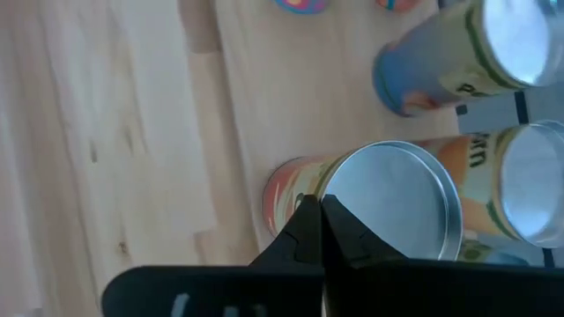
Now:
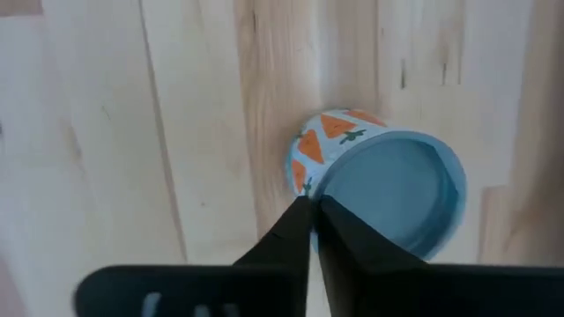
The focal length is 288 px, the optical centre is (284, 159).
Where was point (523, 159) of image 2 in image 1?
[223, 204]
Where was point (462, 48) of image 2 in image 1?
[143, 128]
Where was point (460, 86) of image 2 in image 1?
[148, 154]
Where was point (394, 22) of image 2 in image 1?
[79, 115]
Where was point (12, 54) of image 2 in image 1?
out of view
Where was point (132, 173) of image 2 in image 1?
out of view
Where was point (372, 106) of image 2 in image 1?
[67, 177]
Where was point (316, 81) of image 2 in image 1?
[10, 163]
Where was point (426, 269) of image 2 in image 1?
on the gripper
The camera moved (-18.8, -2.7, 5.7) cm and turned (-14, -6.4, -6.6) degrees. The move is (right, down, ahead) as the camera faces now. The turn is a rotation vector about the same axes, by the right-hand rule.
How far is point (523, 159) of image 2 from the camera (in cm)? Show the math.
Same point in image 1: (223, 204)
Lens distortion: small
With the camera's turn undone = (223, 204) rotated by (14, 6.4, 6.6) degrees = (256, 128)
Parallax in x = 256 - 523 = -267 px
Pixels from centre = 256 - 284 = -28 px
Depth = (focal length · move right - pixels from centre · move ahead) / parallax = (288 · (-18.8) - (-28) · 5.7) / (-267) = (-5414.4 - (-159.6)) / (-267) = -5254.8 / (-267) = 19.7 cm
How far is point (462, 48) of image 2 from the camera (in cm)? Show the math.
Same point in image 1: (143, 128)
Lens distortion: small
With the camera's turn undone = (143, 128) rotated by (14, 6.4, 6.6) degrees = (182, 42)
Parallax in x = 182 - 462 = -280 px
Pixels from centre = 182 - 284 = -102 px
Depth = (focal length · move right - pixels from centre · move ahead) / parallax = (288 · (-18.8) - (-102) · 5.7) / (-280) = (-5414.4 - (-581.4)) / (-280) = -4833 / (-280) = 17.3 cm
